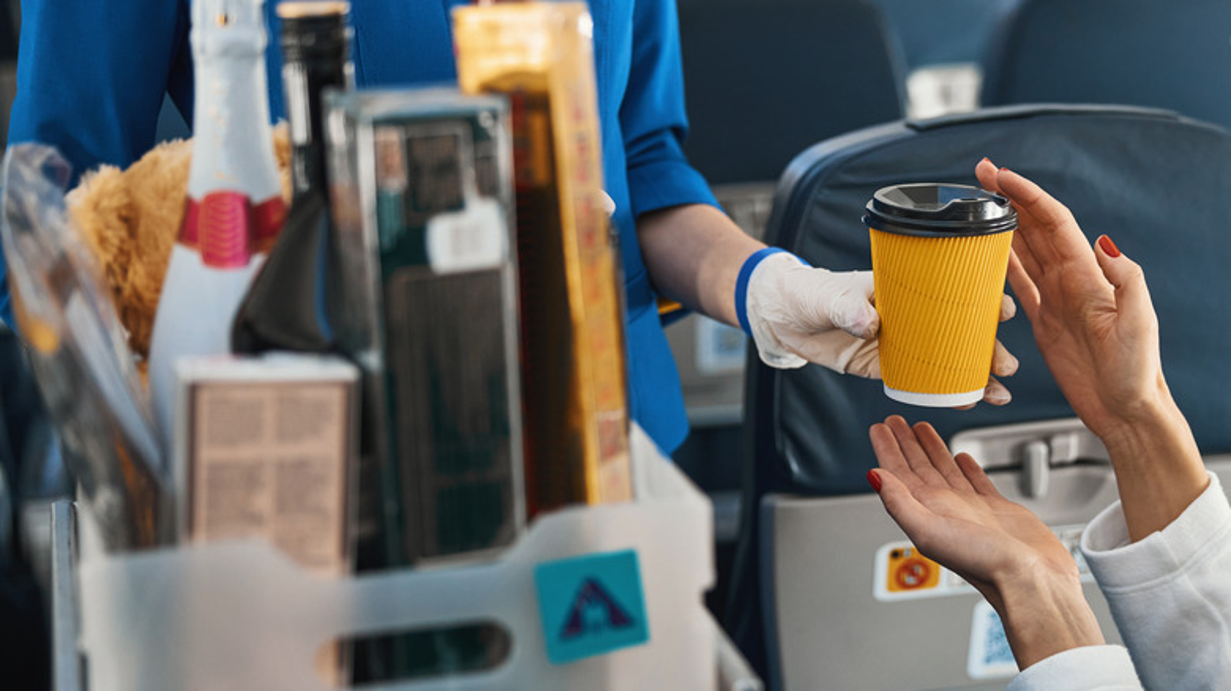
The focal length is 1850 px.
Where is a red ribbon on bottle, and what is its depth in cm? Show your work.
Pixel: (231, 227)
Endpoints: (180, 234), (284, 218)
Apparent size = √((284 - 180)² + (234 - 218)²) = 105 px
Actual size ≈ 4.5 cm
Distance = focal length × actual size / apparent size = 1850 × 4.5 / 105 = 79.3 cm
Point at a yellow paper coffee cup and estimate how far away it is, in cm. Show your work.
Pixel: (938, 287)
Endpoints: (935, 406), (941, 185)
Apparent size = √((941 - 935)² + (406 - 185)²) = 221 px
Actual size ≈ 11.8 cm
Distance = focal length × actual size / apparent size = 1850 × 11.8 / 221 = 98.8 cm
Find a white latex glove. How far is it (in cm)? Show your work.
Pixel: (832, 321)
Endpoints: (744, 295), (1012, 371)
Apparent size = √((1012 - 744)² + (371 - 295)²) = 279 px
Actual size ≈ 16.0 cm
Distance = focal length × actual size / apparent size = 1850 × 16.0 / 279 = 106.1 cm
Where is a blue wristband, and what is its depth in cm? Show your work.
Pixel: (744, 284)
Endpoints: (740, 327), (761, 250)
Apparent size = √((761 - 740)² + (327 - 250)²) = 80 px
Actual size ≈ 4.7 cm
Distance = focal length × actual size / apparent size = 1850 × 4.7 / 80 = 108.7 cm
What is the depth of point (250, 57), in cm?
76.5
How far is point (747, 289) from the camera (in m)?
1.082
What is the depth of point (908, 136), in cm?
122.8
